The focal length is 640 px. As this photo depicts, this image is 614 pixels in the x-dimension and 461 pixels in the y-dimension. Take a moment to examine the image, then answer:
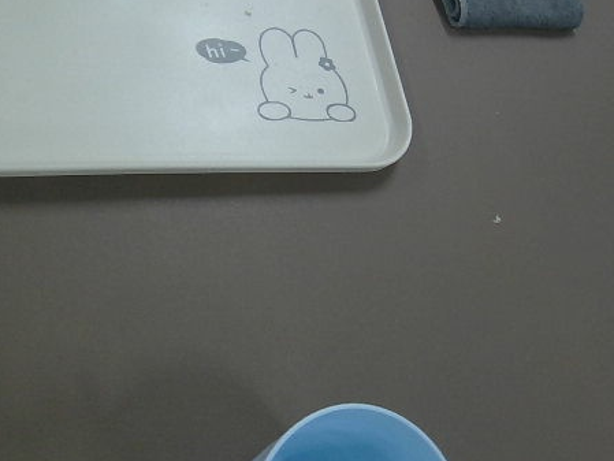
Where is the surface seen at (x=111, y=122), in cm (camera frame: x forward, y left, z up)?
(31.2, 9.5, 5.3)

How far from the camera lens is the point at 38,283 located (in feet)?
0.89

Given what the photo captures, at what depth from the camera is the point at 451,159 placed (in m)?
0.39

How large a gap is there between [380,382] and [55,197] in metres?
0.18

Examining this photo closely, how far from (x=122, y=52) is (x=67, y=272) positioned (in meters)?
0.12

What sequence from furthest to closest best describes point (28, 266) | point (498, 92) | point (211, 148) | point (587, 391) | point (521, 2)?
point (521, 2) → point (498, 92) → point (587, 391) → point (211, 148) → point (28, 266)

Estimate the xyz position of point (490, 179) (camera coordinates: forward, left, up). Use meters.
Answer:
(0.390, -0.113, 0.031)

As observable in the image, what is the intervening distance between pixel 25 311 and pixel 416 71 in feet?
0.88

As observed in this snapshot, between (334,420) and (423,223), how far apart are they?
165mm

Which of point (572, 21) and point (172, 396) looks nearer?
point (172, 396)

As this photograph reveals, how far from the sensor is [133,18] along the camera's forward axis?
0.34 m

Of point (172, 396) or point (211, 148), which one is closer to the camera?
point (172, 396)

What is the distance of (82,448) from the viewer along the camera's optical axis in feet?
0.83

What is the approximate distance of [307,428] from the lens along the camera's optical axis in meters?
0.22

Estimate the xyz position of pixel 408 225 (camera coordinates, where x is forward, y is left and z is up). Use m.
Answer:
(0.354, -0.057, 0.003)

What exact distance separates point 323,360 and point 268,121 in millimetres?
131

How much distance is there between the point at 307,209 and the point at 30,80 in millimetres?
148

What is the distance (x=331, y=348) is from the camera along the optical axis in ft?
1.01

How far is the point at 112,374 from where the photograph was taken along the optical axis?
26.9 cm

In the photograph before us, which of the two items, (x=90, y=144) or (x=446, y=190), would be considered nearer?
(x=90, y=144)

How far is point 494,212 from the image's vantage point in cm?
38.1

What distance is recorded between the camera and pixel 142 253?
11.56 inches

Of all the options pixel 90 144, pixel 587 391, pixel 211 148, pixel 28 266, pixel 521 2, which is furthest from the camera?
pixel 521 2
